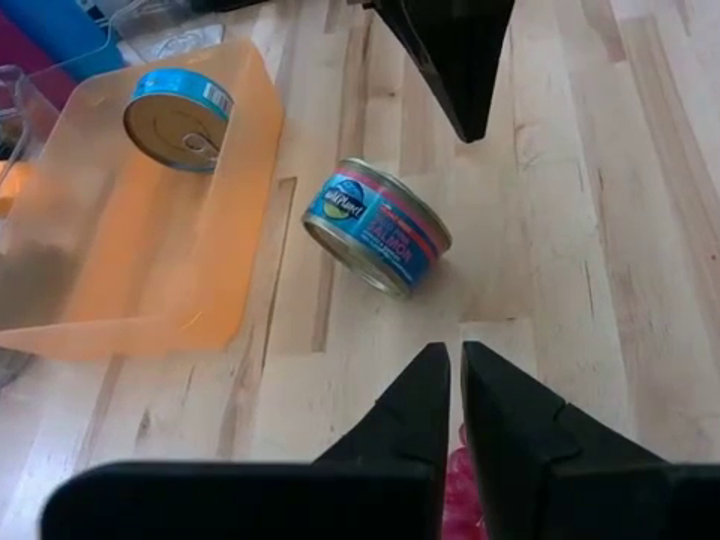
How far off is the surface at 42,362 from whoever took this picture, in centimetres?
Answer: Approximately 40.4 cm.
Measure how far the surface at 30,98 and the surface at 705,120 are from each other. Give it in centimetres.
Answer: About 54.8 cm, straight-line.
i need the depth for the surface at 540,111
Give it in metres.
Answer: That's 0.351 m.
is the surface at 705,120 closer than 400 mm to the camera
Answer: yes
